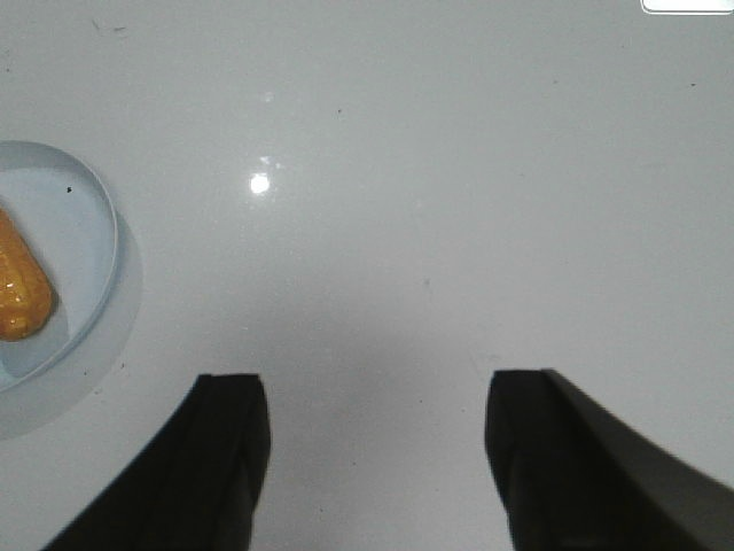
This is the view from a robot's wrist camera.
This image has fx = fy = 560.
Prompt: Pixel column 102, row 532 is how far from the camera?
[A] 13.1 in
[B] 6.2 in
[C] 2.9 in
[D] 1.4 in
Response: C

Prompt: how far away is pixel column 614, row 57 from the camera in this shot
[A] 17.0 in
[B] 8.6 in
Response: A

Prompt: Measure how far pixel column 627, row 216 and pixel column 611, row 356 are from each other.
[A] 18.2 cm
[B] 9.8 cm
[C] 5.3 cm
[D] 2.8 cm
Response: B

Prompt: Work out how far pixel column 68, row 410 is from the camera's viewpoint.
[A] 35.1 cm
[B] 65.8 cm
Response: A

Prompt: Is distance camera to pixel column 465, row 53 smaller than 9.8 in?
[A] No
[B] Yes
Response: A

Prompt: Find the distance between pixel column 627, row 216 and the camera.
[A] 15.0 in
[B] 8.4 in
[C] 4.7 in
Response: A

